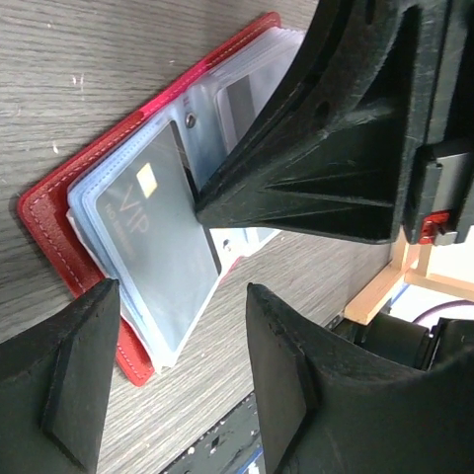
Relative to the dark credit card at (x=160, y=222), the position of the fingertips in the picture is lower.
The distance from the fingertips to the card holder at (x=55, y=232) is 0.047m.
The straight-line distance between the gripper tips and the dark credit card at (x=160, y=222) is 0.031m.
